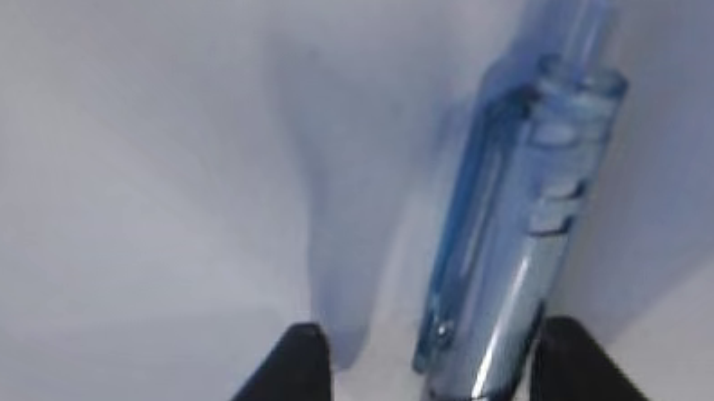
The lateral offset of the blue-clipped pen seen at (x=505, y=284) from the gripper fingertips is 10 mm right.
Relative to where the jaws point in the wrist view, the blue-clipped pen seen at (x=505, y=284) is 15 mm up.
